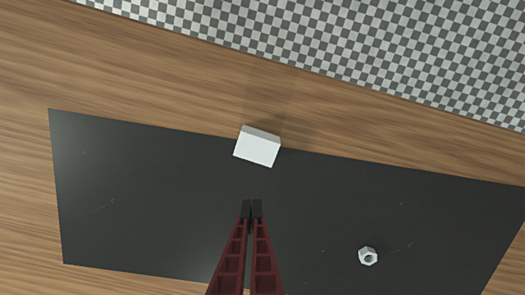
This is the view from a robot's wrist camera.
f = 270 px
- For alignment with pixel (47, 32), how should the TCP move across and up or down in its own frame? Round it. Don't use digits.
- left: eight inches; up: four inches
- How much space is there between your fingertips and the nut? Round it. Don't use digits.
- ten inches
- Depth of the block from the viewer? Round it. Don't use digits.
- eleven inches
